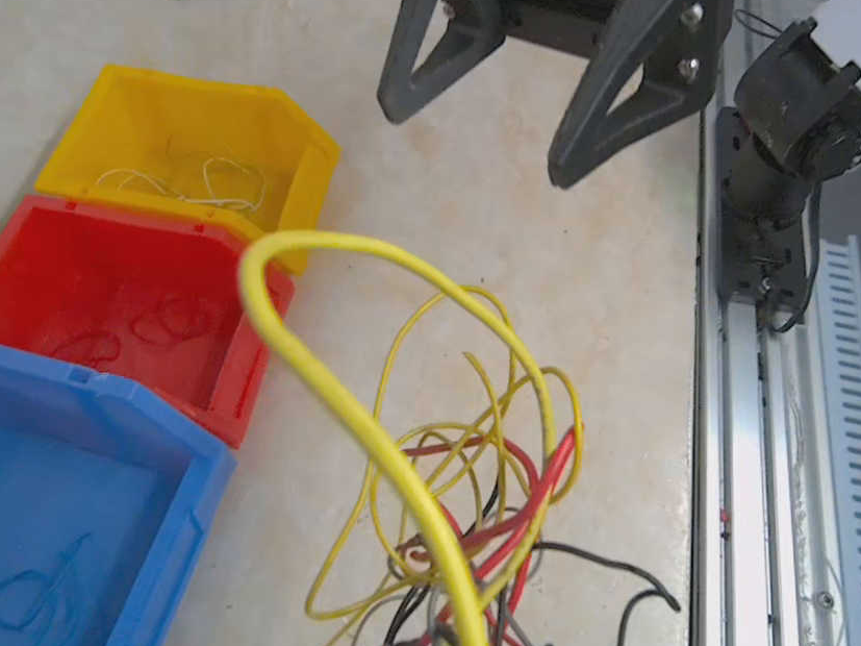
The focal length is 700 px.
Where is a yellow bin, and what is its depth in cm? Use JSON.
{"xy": [173, 145], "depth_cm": 57.6}
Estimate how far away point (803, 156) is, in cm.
50.6
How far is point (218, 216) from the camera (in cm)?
46.3
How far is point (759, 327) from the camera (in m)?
0.534
